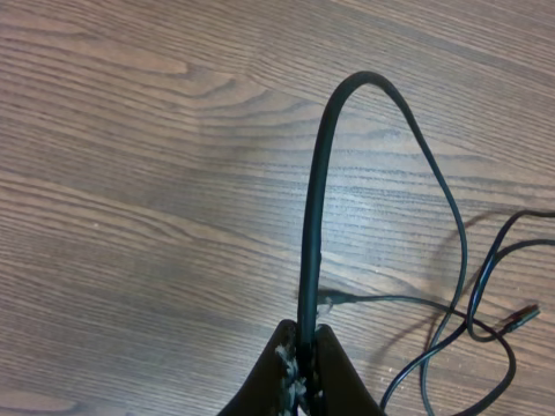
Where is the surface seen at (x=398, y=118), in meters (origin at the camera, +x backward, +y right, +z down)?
(-0.322, 0.106, -0.079)

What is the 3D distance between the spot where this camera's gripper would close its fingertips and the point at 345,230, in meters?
0.230

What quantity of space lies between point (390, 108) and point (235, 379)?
0.872 ft

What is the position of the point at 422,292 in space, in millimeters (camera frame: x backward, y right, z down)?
(-321, 128, 75)

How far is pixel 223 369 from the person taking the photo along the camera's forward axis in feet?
1.030

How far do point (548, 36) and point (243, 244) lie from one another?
13.40 inches

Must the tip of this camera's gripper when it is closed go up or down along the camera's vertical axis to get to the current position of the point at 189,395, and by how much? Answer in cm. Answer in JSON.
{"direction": "down", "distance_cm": 12.0}

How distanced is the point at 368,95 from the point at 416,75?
0.049 metres

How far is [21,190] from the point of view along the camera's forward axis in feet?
1.015

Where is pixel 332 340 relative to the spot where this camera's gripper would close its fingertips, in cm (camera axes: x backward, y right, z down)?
(1.5, 0.4, -0.5)

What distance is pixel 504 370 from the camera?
323mm

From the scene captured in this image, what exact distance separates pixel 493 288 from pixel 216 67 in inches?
12.19

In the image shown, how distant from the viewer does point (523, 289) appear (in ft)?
1.064

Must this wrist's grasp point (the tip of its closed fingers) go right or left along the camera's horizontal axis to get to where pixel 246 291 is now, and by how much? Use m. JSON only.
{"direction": "left", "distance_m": 0.032}

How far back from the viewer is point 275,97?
318 millimetres

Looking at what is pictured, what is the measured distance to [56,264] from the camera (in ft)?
1.017

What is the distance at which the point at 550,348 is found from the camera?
325 millimetres

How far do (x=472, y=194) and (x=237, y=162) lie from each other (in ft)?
0.687

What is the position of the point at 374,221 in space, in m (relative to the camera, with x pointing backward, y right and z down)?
(-0.320, 0.084, 0.012)

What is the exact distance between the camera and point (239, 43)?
31.7cm

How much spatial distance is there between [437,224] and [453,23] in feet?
0.598

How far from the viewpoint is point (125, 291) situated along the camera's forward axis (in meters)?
0.312
